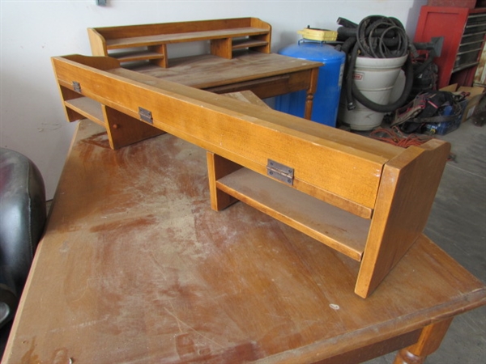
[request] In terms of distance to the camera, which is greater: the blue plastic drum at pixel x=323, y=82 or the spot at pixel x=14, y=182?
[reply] the blue plastic drum at pixel x=323, y=82
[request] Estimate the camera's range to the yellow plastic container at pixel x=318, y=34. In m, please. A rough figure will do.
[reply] 3.42 meters
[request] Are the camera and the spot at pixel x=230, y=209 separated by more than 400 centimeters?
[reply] no
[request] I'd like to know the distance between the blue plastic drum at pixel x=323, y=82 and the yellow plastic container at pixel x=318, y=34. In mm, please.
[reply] 351 millimeters
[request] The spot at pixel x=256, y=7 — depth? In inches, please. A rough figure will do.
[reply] 132 inches
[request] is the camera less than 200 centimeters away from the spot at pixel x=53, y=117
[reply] no
